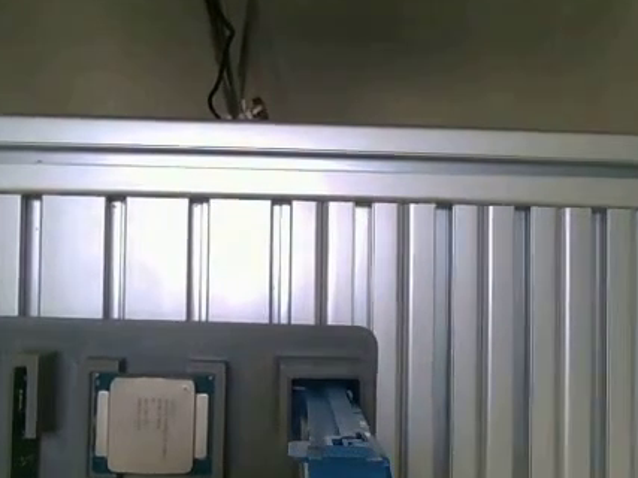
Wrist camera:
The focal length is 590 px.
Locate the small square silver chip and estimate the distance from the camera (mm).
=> (153, 426), 248 millimeters
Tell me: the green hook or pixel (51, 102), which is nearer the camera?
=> I can't answer that: there isn't a green hook in the photo.
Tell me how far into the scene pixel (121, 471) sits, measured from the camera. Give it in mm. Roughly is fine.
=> Maybe 245 millimeters.
